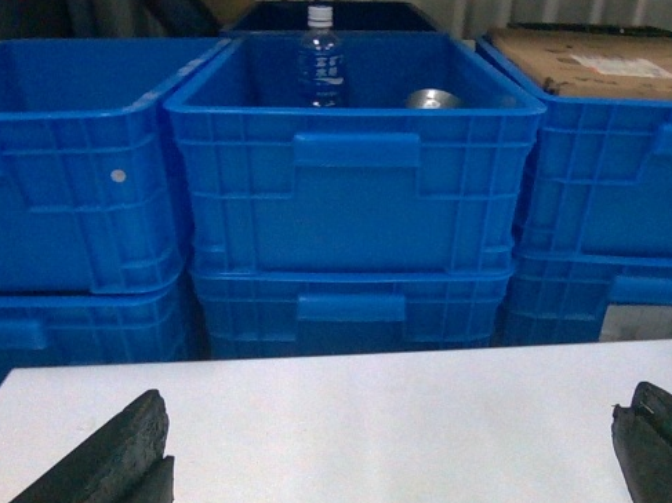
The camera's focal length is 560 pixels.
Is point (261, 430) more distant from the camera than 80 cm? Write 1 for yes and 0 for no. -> 0
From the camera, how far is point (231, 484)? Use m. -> 0.383
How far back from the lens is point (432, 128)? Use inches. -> 17.9
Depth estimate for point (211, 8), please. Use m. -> 1.217
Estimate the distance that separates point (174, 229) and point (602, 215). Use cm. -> 40.5
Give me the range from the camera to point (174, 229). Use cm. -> 50.7
